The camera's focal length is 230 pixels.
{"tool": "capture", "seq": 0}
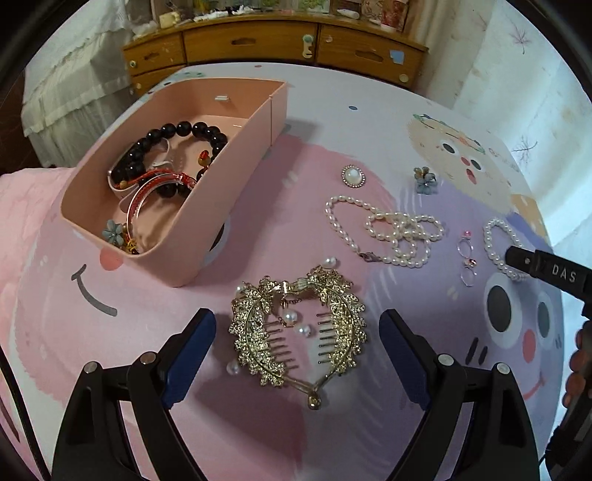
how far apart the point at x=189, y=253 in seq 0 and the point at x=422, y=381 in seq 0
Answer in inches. 4.8
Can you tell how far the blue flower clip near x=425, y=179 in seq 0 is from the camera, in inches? 6.3
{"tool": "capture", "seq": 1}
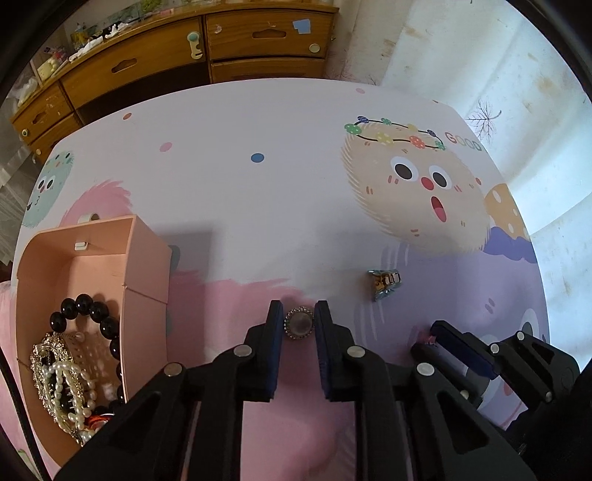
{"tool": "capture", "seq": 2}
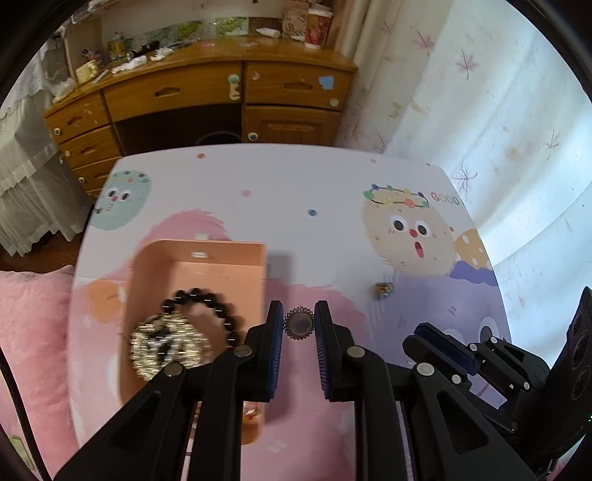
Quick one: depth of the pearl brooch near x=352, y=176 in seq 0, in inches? 6.6
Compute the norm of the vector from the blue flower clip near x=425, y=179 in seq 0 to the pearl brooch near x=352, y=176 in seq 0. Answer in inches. 2.5
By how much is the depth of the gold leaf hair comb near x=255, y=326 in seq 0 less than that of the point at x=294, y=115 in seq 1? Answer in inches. 3.0
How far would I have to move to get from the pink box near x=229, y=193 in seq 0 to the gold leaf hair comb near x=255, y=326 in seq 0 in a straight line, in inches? 3.3
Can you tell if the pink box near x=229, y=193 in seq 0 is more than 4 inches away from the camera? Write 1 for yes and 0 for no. 1
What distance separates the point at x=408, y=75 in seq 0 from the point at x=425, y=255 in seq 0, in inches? 29.0
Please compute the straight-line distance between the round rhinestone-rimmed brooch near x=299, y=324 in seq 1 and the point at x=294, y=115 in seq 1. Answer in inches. 7.3
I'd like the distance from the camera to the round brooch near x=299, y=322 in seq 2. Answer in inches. 4.9
